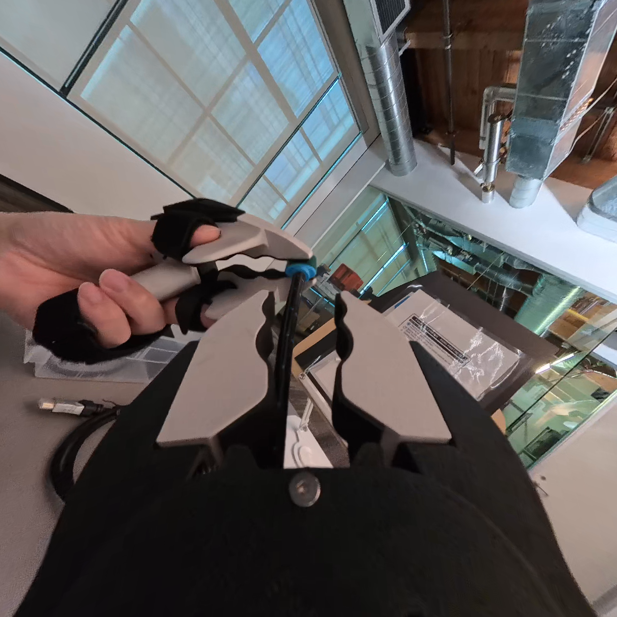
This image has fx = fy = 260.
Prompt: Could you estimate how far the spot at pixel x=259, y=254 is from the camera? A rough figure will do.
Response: Approximately 172 millimeters

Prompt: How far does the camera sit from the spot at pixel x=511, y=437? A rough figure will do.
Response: Approximately 4449 millimeters

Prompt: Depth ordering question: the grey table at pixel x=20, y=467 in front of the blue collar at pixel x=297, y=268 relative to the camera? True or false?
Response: False

